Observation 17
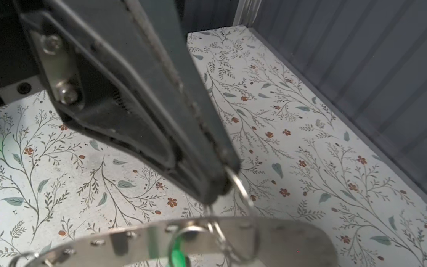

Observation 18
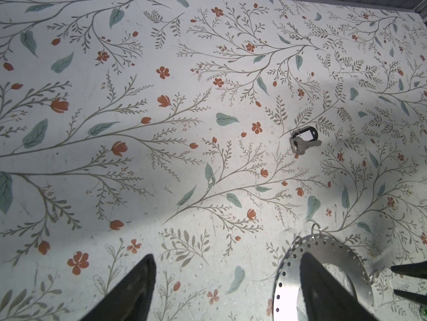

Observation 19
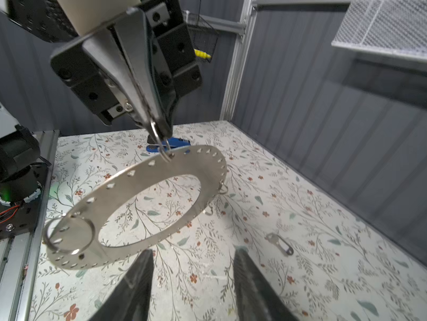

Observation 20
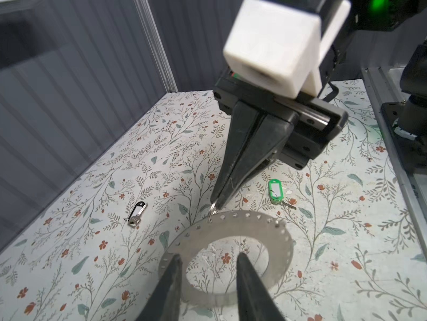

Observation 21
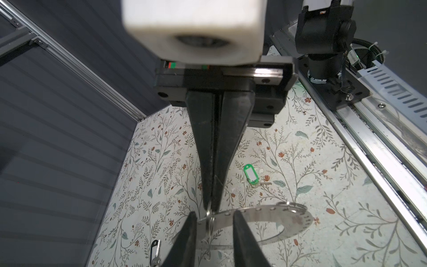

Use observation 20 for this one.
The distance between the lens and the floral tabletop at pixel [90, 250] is 13 in.
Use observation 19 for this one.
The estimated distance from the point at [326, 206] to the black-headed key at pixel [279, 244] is 9 in.
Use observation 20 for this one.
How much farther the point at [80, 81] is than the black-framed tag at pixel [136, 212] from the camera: 6 in.
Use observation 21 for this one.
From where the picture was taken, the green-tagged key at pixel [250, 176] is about 13 in away.
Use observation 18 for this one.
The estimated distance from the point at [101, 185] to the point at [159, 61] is 6 in.
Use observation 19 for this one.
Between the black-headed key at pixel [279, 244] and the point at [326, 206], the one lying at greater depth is the point at [326, 206].
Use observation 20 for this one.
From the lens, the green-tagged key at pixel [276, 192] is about 13 in away.
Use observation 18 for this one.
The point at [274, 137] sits 10 in from the camera.
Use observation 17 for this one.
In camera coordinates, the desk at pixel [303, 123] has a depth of 24 in.
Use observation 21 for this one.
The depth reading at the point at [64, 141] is 20 in.
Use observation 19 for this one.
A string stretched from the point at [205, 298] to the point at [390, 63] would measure 24 in.
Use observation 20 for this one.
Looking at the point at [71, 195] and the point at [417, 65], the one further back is the point at [71, 195].
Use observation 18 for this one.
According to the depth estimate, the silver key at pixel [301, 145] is 10 in from the camera.
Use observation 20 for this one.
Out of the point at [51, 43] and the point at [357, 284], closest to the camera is the point at [357, 284].
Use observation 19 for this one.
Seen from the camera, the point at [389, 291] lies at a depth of 15 in.
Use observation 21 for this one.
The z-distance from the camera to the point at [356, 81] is 12 in.
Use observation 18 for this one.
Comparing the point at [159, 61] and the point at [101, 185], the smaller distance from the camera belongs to the point at [101, 185].
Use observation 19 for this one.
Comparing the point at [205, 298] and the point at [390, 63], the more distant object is the point at [390, 63].
